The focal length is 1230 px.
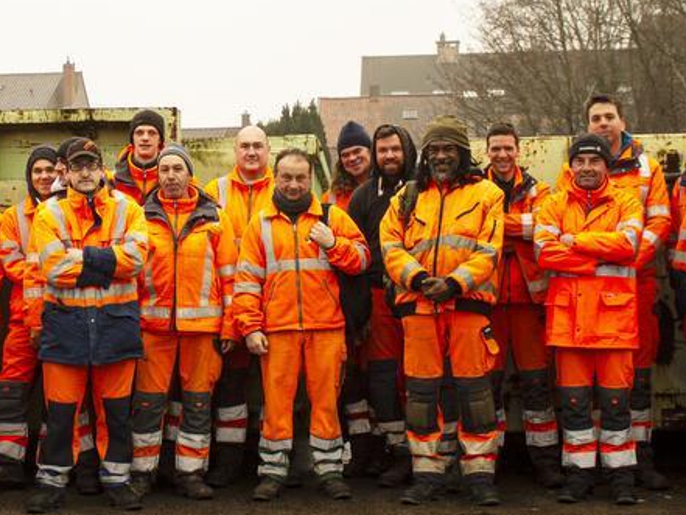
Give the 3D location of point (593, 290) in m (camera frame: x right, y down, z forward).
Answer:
(1.17, 0.15, 5.98)

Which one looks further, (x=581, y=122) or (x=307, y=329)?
(x=581, y=122)

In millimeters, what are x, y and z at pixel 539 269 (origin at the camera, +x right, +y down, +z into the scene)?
(980, 63, 6386)

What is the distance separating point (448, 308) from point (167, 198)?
1.49m

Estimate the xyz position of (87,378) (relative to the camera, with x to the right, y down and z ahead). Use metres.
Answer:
(-1.30, 0.62, 6.14)

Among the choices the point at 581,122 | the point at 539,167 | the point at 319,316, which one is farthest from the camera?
the point at 581,122

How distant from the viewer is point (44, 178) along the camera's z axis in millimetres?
6724

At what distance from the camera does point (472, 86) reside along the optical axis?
32.6 metres

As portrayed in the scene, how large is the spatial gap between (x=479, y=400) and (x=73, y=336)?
1.97 metres

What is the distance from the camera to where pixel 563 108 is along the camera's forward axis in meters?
30.2

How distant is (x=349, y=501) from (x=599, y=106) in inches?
98.8

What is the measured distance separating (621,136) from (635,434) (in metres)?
1.57

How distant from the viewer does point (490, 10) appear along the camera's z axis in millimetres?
31995

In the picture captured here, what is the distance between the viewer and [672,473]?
7.08 m

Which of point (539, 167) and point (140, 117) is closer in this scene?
point (140, 117)

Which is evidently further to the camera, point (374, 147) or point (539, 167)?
point (539, 167)

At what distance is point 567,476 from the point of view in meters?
6.26

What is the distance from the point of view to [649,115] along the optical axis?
29722 millimetres

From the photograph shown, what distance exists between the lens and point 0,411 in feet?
20.0

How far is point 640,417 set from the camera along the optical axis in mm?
6645

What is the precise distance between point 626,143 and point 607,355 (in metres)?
1.20

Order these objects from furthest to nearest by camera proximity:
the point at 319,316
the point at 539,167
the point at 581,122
the point at 581,122 > the point at 539,167 > the point at 319,316

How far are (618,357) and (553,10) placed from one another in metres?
25.9
